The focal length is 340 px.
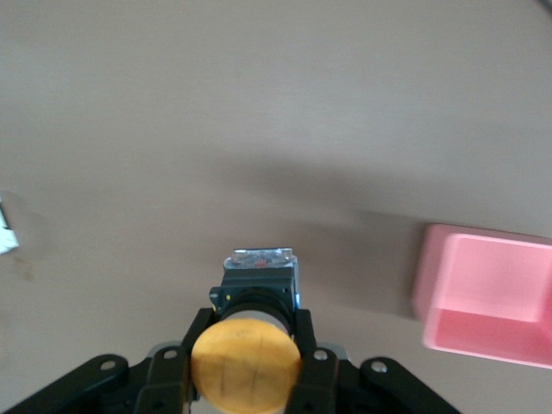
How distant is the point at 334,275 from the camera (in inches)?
14.42

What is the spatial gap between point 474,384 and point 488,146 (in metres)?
0.266

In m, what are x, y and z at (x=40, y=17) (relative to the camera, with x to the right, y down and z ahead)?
(-0.246, -0.198, 0.343)

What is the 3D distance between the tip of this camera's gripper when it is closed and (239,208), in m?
0.209

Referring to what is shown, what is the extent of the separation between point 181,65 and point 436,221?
0.307 meters

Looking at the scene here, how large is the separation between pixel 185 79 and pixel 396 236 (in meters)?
0.273

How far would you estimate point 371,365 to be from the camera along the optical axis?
0.359ft

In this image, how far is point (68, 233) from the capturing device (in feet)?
1.273

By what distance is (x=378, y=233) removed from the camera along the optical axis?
0.352m

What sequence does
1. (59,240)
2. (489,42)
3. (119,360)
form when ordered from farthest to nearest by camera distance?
(59,240), (489,42), (119,360)

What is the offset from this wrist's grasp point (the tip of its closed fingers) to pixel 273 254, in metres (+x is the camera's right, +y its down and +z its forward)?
(0.008, -0.035, 0.019)

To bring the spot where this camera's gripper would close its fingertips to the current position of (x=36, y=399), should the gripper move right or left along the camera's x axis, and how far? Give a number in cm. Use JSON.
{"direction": "left", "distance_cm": 5.9}

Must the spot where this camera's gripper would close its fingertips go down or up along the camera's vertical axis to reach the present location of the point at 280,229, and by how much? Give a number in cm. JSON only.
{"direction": "up", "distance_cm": 3.7}

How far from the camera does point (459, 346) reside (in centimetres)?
30.0

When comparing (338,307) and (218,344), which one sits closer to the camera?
(218,344)

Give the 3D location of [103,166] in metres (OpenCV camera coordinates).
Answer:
(-0.193, -0.046, 0.368)

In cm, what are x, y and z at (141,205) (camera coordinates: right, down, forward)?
(-15.3, -0.3, 37.2)

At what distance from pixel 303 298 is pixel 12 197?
14.07 inches

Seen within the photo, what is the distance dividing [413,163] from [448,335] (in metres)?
0.170

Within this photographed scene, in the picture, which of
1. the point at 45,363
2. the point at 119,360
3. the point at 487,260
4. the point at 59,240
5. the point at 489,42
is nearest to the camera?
the point at 119,360

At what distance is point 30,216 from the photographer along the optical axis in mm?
388

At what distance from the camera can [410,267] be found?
0.356 m

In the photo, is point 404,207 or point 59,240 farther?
point 59,240

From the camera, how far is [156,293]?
1.285ft

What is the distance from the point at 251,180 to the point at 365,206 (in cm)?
12.2

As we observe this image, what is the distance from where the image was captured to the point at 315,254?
14.31 inches
